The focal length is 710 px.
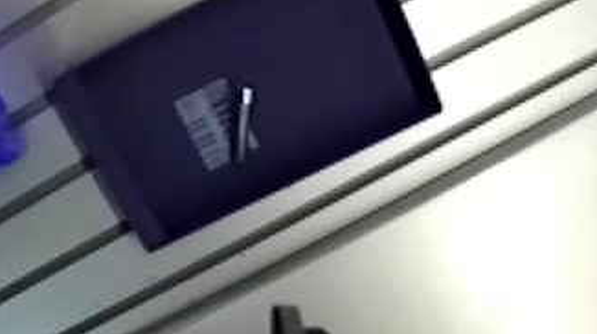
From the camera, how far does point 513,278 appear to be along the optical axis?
505 mm

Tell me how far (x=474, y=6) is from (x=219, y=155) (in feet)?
0.654

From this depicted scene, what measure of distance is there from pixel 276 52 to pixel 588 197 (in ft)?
0.838

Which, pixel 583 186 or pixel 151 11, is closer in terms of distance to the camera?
pixel 151 11

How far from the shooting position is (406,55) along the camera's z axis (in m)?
0.447

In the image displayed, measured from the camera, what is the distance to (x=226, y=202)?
45.5 centimetres

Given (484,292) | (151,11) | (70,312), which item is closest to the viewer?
(151,11)

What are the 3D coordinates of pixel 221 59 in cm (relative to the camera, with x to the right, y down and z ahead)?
(-4.7, -6.8, 43.7)

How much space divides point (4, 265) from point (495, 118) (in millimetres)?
357

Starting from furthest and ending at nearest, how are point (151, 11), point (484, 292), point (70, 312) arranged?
point (484, 292) → point (70, 312) → point (151, 11)

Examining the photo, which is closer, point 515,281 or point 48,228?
point 48,228

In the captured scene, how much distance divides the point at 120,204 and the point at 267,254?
0.112 meters

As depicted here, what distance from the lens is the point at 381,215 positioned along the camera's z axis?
0.484 metres

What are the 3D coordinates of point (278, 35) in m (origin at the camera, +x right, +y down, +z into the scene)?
(-0.012, -0.083, 0.439)

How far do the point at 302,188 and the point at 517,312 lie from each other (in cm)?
19.5

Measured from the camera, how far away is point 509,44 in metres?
0.471

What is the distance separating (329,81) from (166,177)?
0.122m

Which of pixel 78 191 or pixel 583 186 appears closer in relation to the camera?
pixel 78 191

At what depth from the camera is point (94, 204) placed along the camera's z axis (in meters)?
0.453

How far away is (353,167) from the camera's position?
0.476 m

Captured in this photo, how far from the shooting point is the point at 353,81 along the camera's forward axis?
45.4 centimetres

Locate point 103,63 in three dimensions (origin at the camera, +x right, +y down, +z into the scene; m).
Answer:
(-0.120, -0.066, 0.425)

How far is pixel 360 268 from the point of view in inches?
19.11
